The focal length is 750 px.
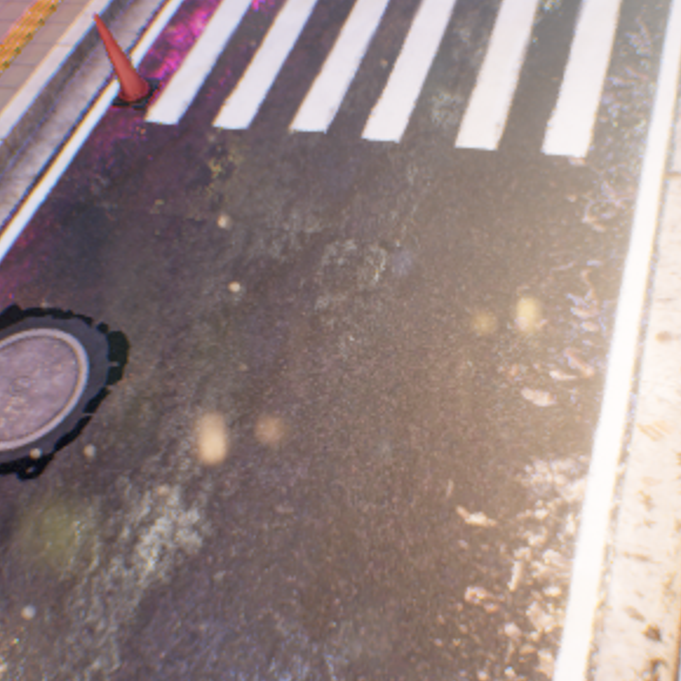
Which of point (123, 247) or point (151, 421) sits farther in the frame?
point (123, 247)

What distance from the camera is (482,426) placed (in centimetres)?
476

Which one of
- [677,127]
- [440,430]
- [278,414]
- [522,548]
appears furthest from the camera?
[677,127]

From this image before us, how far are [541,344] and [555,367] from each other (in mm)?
208

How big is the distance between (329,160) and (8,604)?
13.5ft

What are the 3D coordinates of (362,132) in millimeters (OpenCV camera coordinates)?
(218, -1794, 6612)

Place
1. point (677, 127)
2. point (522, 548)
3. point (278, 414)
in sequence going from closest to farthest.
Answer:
point (522, 548), point (278, 414), point (677, 127)

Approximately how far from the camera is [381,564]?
439cm

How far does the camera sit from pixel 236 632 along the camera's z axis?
14.3ft

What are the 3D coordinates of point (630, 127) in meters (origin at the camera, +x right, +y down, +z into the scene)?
(2.36, -1.71, 5.98)

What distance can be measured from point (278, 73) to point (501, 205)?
2824 millimetres

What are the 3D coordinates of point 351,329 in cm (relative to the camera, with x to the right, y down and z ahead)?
(9, -7, 542)

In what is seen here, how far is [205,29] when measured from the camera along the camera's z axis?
803 cm

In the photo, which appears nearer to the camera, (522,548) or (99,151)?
(522,548)

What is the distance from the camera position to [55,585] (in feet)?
15.6

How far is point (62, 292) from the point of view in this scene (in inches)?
246

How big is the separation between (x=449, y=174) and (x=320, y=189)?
1.07m

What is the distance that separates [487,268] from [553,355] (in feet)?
2.93

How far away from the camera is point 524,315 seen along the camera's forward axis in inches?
203

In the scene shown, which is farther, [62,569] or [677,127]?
[677,127]

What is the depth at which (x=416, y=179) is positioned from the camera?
6150 millimetres

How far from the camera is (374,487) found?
4678mm

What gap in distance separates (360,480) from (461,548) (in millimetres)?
778
